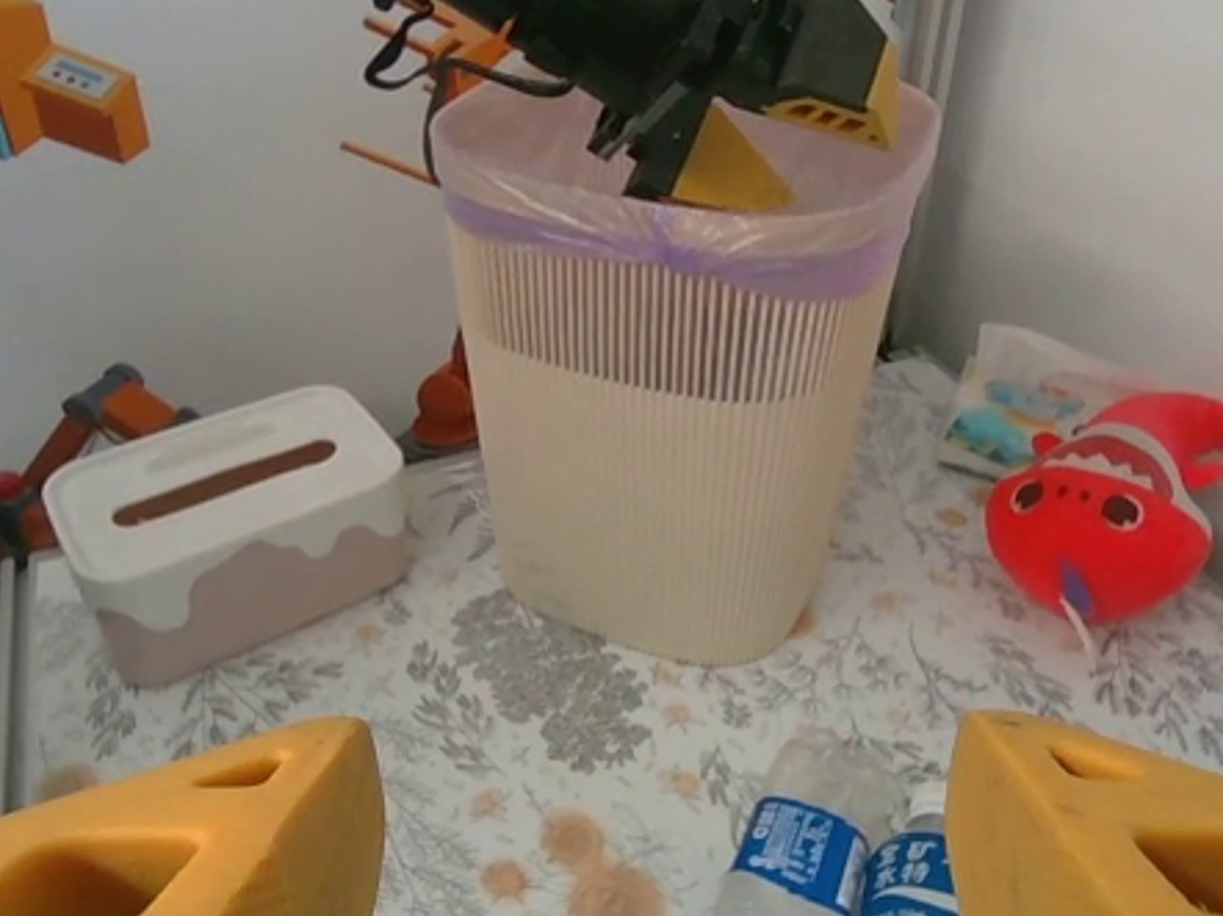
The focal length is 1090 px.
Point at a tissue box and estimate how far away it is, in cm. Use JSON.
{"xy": [233, 527], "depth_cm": 60.9}
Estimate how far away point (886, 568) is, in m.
0.728
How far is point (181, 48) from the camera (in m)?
0.656
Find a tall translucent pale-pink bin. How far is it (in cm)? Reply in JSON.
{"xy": [670, 358], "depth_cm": 50.6}
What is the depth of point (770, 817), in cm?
50.3
